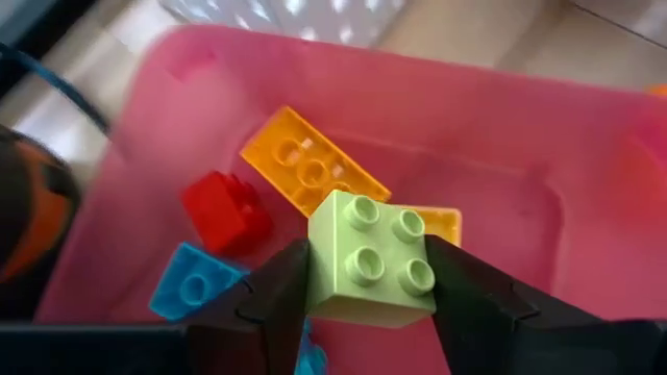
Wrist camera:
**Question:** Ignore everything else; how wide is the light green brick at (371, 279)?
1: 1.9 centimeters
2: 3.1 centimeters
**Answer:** 2: 3.1 centimeters

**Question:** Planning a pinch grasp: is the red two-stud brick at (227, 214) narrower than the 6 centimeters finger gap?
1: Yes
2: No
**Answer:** 1: Yes

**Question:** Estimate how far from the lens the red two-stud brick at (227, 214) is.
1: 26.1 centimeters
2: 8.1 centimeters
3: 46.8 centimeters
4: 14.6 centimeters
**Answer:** 4: 14.6 centimeters

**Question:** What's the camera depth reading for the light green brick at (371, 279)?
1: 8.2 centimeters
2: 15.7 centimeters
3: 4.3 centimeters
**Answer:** 1: 8.2 centimeters

